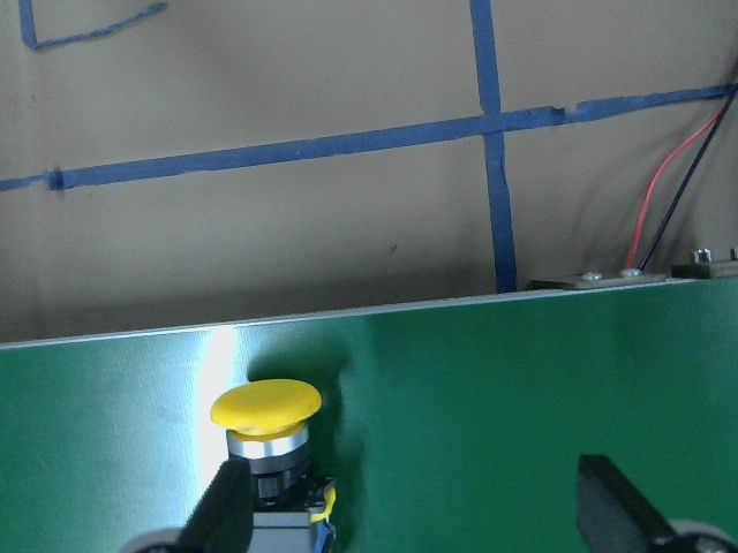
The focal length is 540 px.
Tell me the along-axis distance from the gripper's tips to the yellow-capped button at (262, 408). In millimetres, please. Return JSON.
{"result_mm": 36}

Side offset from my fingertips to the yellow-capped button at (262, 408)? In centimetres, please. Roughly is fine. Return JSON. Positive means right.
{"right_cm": -5}

